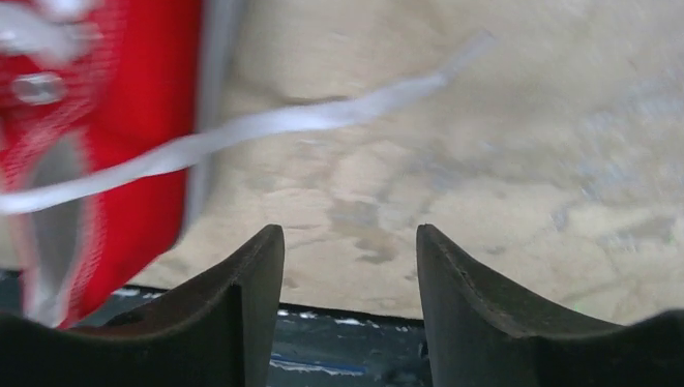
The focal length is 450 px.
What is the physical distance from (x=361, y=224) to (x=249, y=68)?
0.09 metres

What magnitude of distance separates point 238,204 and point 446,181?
100 millimetres

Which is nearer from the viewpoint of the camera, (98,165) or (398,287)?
(98,165)

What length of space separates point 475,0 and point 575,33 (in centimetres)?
3.3

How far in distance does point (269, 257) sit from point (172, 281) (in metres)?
0.19

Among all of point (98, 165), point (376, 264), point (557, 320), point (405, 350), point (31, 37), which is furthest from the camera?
point (405, 350)

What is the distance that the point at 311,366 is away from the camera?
32.2cm

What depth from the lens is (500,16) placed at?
0.444ft

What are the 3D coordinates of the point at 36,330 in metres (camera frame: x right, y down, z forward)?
(-0.027, 0.012, 0.040)

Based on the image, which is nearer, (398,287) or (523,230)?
(523,230)

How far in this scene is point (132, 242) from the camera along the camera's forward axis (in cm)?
17.5

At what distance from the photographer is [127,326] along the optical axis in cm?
6.7

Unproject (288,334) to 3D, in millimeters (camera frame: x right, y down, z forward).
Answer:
(-36, 94, 302)

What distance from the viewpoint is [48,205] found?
0.492 ft

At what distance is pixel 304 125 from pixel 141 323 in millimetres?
120

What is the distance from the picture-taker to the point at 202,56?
0.13 m

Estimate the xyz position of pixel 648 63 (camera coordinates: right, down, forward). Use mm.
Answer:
(97, -41, 137)

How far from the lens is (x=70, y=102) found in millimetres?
134

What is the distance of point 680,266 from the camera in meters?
0.20

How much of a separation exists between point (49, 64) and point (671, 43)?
18.2 cm

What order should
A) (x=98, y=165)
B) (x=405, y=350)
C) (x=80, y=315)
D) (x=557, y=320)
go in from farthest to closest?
(x=405, y=350) → (x=80, y=315) → (x=98, y=165) → (x=557, y=320)

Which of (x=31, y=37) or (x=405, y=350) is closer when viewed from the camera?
(x=31, y=37)

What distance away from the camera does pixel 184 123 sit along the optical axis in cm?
13.9
